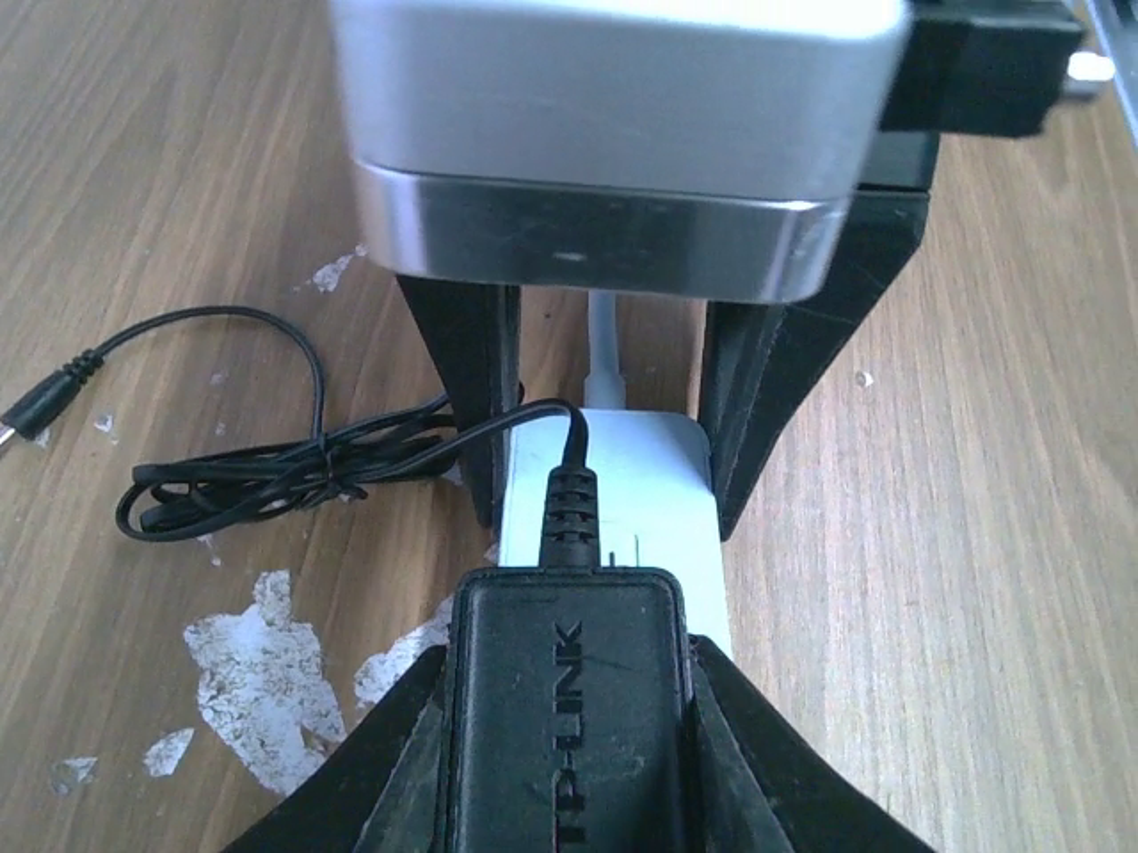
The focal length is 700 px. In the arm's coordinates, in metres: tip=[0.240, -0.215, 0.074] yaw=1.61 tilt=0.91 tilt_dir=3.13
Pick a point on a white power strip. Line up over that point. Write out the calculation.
White power strip: pixel (646, 454)
Where the gripper would land: (571, 684)
Gap right in the image ≈ 0.019 m
Gap up in the image ≈ 0.050 m
Image right, in the arm's axes = (cos(yaw), sin(yaw)) = (cos(1.61), sin(1.61)) = (-0.039, 0.999)
Image up, in the arm's axes = (-sin(yaw), cos(yaw)) = (-0.999, -0.039)
Move = gap right × image right + gap up × image up = 0.019 × (-0.039, 0.999) + 0.050 × (-0.999, -0.039) = (-0.051, 0.017) m
Goal = tip + move = (0.240, -0.215) + (-0.051, 0.017) = (0.189, -0.198) m
Distance to move = √((-0.051)² + 0.017²) = 0.054 m
Already lined up (within 0.02 m)? 0.054 ≥ 0.02, so no
